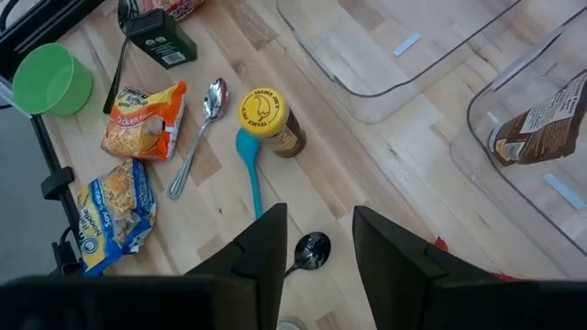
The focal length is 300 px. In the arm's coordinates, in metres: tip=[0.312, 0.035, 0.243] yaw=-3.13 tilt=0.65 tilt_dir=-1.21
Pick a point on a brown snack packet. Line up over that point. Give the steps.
Brown snack packet: at (535, 138)
Where the gripper would land: (357, 233)
Error right in the picture ≈ 0.161 m
Error up in the picture ≈ 0.079 m
Picture right, in the arm's axes = (cos(yaw), sin(yaw)) = (cos(-3.13), sin(-3.13)) = (-1.000, -0.012)
Picture up, in the arm's axes = (-sin(yaw), cos(yaw)) = (0.012, -1.000)
Move = error right · picture right + error up · picture up = 0.161 · (-1.000, -0.012) + 0.079 · (0.012, -1.000) = (-0.160, -0.081) m
Target = tip + move = (0.312, 0.035) + (-0.160, -0.081) = (0.152, -0.046) m
Length of the move = √((-0.160)² + (-0.081)²) = 0.179 m
Lined up before moving (within 0.02 m)? 0.179 ≥ 0.02, so no
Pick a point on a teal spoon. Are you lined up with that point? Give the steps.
Teal spoon: at (243, 141)
Where the gripper would land: (357, 233)
Error right in the picture ≈ -0.143 m
Error up in the picture ≈ 0.120 m
Picture right, in the arm's axes = (cos(yaw), sin(yaw)) = (cos(-3.13), sin(-3.13)) = (-1.000, -0.012)
Picture up, in the arm's axes = (-sin(yaw), cos(yaw)) = (0.012, -1.000)
Move = error right · picture right + error up · picture up = -0.143 · (-1.000, -0.012) + 0.120 · (0.012, -1.000) = (0.144, -0.118) m
Target = tip + move = (0.312, 0.035) + (0.144, -0.118) = (0.456, -0.083) m
Length of the move = √(0.144² + (-0.118)²) = 0.186 m
Lined up (within 0.02 m)? 0.186 ≥ 0.02, so no
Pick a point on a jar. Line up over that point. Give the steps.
Jar: at (270, 123)
Where the gripper would land: (357, 233)
Error right in the picture ≈ -0.072 m
Error up in the picture ≈ 0.102 m
Picture right, in the arm's axes = (cos(yaw), sin(yaw)) = (cos(-3.13), sin(-3.13)) = (-1.000, -0.012)
Picture up, in the arm's axes = (-sin(yaw), cos(yaw)) = (0.012, -1.000)
Move = error right · picture right + error up · picture up = -0.072 · (-1.000, -0.012) + 0.102 · (0.012, -1.000) = (0.073, -0.101) m
Target = tip + move = (0.312, 0.035) + (0.073, -0.101) = (0.385, -0.066) m
Length of the move = √(0.073² + (-0.101)²) = 0.125 m
Lined up before moving (within 0.02 m)? 0.125 ≥ 0.02, so no
